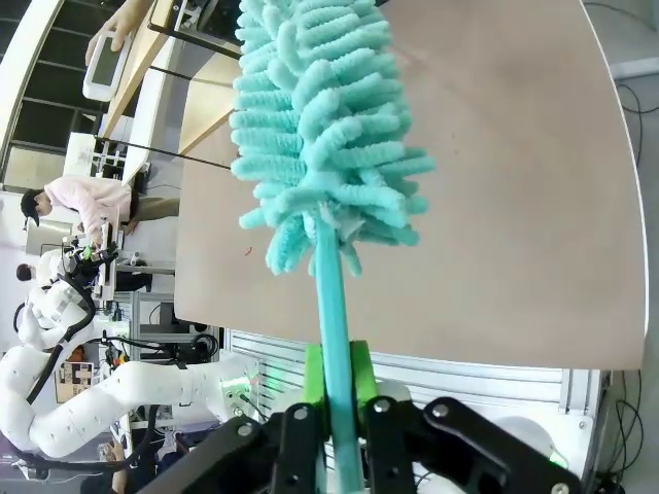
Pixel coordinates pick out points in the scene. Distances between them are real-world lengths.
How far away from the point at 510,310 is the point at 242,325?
746mm

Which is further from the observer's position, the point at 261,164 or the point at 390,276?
the point at 390,276

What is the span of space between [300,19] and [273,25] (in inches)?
0.51

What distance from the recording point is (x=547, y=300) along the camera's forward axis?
382mm

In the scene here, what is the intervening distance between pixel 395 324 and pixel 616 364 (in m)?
0.339

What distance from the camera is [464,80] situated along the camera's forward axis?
490 mm

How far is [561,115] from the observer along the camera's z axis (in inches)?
14.52

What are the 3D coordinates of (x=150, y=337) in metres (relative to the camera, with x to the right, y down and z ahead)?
(-1.324, 0.602, 2.630)

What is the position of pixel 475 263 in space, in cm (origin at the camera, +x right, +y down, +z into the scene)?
(20.0, 0.7, 46.9)

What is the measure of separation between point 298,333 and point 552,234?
561mm

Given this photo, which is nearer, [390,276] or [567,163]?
[567,163]

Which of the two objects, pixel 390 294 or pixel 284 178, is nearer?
pixel 284 178

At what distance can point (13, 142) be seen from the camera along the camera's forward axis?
13.228 ft

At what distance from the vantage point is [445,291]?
506mm

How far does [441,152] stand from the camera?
1.723 ft

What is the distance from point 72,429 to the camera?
0.696 metres

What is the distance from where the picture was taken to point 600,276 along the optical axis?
329mm

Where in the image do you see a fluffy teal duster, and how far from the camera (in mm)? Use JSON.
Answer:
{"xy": [321, 135], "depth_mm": 133}
